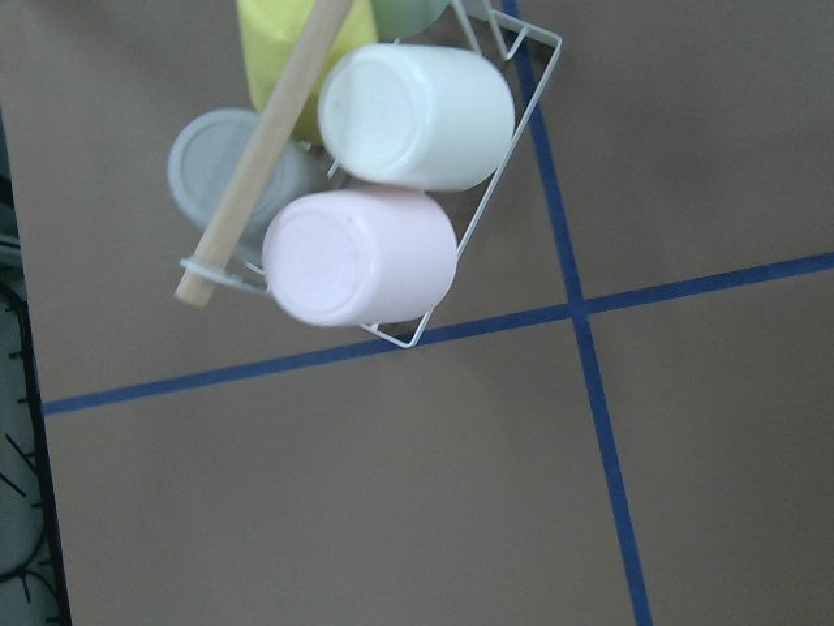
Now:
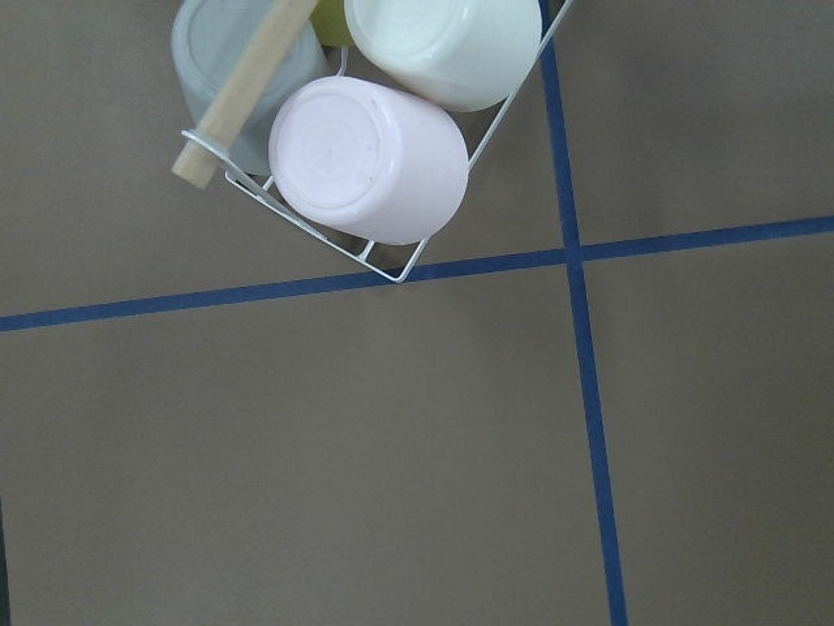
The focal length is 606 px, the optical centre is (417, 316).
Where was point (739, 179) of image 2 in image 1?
[738, 221]
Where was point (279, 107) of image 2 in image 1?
[269, 223]
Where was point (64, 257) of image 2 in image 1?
[106, 344]
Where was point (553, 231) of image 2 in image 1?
[556, 287]
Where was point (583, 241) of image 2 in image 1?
[586, 295]
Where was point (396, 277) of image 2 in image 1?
[408, 342]
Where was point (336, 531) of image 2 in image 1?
[370, 589]
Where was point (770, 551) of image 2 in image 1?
[803, 594]
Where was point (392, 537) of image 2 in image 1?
[423, 594]
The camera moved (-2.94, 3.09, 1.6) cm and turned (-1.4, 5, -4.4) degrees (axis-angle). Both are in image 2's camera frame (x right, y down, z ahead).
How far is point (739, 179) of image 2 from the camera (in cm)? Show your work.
Same point in image 1: (738, 221)
Lens distortion: small
Without the rotation = (738, 221) rotated by (1.4, -5, 4.4) degrees = (681, 232)
Disparity in x = 681 - 739 = -58 px
Pixels from centre = 681 - 417 = 264 px
Depth = (focal length × move right - pixels from centre × move ahead) / disparity = (606 × (-2.94) - 264 × 1.6) / (-58) = (-1781.64 - 422.4) / (-58) = -2204.04 / (-58) = 38.0 cm
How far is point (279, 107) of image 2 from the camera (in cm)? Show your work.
Same point in image 1: (269, 223)
Lens distortion: small
Without the rotation = (269, 223) rotated by (1.4, -5, 4.4) degrees = (219, 192)
Disparity in y = 192 - 107 = 85 px
Pixels from centre = 192 - 316 = -124 px
Depth = (focal length × move down - pixels from centre × move ahead) / disparity = (606 × 3.09 - (-124) × 1.6) / 85 = (1872.54 - (-198.4)) / 85 = 2070.94 / 85 = 24.4 cm
